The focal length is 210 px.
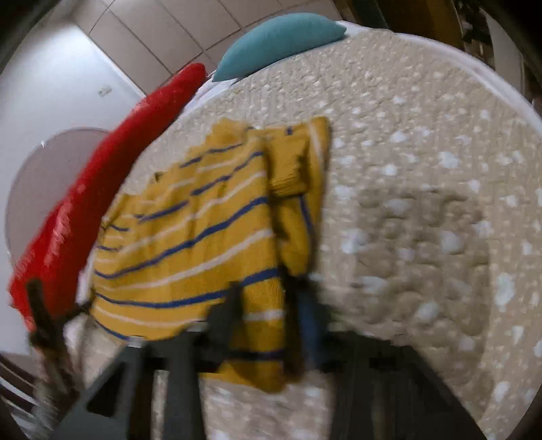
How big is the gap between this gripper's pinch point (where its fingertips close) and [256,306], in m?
0.028

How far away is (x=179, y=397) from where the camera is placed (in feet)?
0.142

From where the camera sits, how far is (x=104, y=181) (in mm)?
504

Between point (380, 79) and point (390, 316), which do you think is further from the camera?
point (380, 79)

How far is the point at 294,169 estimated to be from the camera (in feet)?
0.445

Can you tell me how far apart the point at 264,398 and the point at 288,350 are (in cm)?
3.4

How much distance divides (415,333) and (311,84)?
0.316 metres

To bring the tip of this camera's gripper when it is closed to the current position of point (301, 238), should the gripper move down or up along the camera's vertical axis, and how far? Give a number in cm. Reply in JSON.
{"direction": "up", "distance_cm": 3.3}

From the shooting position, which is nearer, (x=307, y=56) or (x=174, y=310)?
(x=174, y=310)

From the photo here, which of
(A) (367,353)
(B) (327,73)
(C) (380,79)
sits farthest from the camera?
(B) (327,73)

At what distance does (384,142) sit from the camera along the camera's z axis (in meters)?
0.133

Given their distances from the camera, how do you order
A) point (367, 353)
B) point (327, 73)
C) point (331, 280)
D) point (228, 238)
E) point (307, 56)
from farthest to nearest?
point (307, 56)
point (327, 73)
point (228, 238)
point (331, 280)
point (367, 353)

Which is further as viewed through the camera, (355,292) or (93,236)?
(93,236)

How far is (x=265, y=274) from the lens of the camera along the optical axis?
0.346 feet

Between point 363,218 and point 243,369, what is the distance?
10.9cm

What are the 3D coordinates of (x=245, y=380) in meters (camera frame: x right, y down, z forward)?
(-0.013, 0.081, 0.092)

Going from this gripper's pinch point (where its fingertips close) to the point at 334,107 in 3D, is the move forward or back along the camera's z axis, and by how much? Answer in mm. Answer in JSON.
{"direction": "forward", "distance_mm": 59}

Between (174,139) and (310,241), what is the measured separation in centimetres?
48.2

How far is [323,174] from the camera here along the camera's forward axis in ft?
0.478

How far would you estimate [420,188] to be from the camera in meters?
0.103

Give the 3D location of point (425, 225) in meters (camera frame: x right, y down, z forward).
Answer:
(0.088, -0.004, 0.092)

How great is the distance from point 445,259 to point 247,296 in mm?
108

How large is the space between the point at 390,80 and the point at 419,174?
162mm

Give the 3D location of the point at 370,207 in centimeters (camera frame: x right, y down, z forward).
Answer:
(6.2, -1.5, 11.6)

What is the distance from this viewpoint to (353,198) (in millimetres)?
125

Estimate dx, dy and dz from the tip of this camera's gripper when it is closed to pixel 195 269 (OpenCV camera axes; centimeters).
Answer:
(-5.3, -1.0, 1.2)

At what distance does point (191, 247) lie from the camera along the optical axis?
150mm
